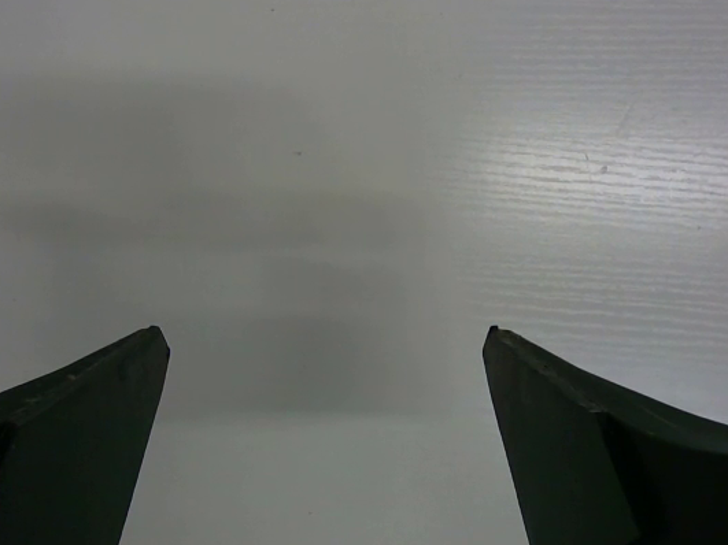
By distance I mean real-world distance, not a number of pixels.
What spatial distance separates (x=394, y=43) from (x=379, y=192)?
0.183 feet

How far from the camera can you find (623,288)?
0.709 feet

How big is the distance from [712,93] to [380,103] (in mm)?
122

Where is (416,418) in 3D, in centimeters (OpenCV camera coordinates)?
(2.2, 6.3, 23.0)

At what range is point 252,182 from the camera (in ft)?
0.70

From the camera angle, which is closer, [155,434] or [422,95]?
[422,95]

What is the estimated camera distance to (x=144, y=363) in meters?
0.14

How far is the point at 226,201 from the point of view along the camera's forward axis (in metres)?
0.21

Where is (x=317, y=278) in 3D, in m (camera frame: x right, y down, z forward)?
(-0.019, 0.003, 0.220)

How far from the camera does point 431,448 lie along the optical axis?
233mm

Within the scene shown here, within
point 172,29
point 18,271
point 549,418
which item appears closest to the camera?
point 549,418

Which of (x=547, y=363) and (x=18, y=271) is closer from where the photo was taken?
(x=547, y=363)

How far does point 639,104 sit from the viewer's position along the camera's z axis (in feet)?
0.66

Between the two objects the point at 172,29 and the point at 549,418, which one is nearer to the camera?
the point at 549,418

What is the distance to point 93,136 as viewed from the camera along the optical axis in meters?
0.21

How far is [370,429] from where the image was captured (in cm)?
23.2

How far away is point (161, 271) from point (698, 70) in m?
0.22

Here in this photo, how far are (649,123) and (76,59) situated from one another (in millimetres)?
222

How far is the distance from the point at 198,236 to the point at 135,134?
0.154 ft

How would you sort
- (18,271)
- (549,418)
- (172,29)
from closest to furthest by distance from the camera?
1. (549,418)
2. (172,29)
3. (18,271)

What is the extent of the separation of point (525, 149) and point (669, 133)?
0.05 meters

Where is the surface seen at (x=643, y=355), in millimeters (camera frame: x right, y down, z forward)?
(114, 34, 221)

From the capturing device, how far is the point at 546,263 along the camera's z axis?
21.5cm
